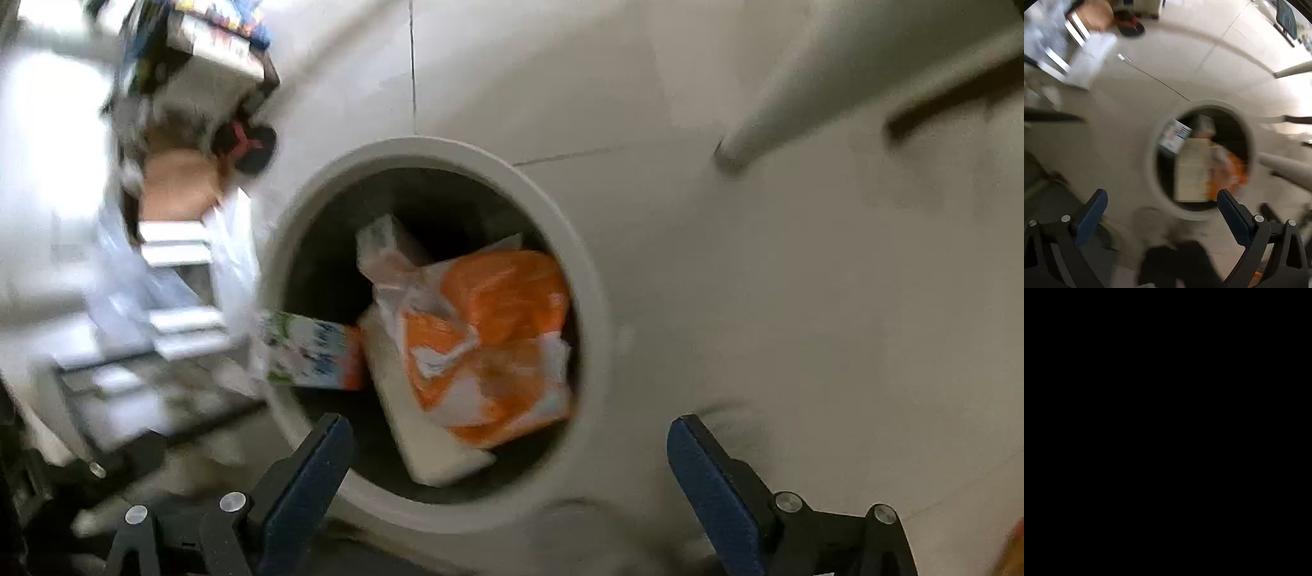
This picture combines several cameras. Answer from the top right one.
<question>Looking at this photo, what's the depth of the spot at pixel (1213, 115)? Measure in cm. Leave out the unit.</question>
<answer>30.5</answer>
<question>Hey, which is nearer the camera, the round bin at (1148, 155) or the tiled floor at (1125, 104)?</question>
<answer>round bin</answer>
<question>How much distance lies between the round bin at (1148, 155) and the carton at (1175, 135), point to point? Measure in cm. Leave out the unit.</question>
<answer>6.9</answer>
<question>What is the depth value of the orange bag at (1231, 168)? Measure in cm. Leave out the unit.</question>
<answer>28.7</answer>
